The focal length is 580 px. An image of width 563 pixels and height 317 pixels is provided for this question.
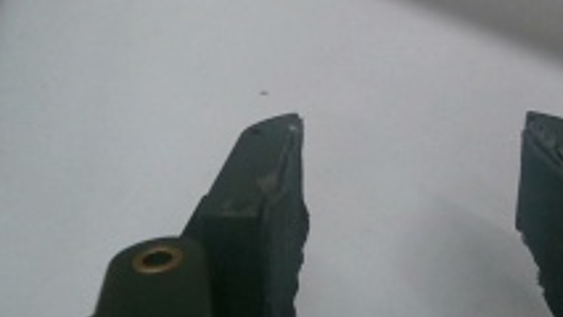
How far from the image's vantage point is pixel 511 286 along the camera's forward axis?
11.7 cm

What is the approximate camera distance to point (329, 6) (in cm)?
17.4

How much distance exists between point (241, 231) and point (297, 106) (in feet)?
0.29

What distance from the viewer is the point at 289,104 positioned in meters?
0.16

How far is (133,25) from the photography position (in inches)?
7.64

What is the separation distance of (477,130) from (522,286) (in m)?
0.04

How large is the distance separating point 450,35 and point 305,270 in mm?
76

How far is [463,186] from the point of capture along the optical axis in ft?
0.43

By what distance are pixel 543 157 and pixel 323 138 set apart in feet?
0.24

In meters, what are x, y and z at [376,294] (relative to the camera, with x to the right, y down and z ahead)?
(0.021, 0.030, 0.126)

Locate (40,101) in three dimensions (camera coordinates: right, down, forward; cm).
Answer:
(-7.3, -1.8, 18.8)

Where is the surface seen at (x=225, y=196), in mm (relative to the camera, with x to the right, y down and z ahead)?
(-7, 5, 77)

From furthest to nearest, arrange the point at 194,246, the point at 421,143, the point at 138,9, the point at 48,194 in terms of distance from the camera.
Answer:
1. the point at 138,9
2. the point at 48,194
3. the point at 421,143
4. the point at 194,246

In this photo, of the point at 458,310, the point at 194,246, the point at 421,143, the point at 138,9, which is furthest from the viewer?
the point at 138,9

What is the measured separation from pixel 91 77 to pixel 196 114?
0.139ft

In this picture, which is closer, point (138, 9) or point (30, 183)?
point (30, 183)

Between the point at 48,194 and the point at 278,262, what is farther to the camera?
the point at 48,194

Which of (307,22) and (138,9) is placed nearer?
(307,22)

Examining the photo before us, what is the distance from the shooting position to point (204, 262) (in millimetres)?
70

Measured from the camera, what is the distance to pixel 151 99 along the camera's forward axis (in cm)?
17.5

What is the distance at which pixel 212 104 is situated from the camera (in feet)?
0.55

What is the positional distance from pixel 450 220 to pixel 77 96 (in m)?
0.12

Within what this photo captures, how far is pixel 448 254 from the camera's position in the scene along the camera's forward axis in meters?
0.12
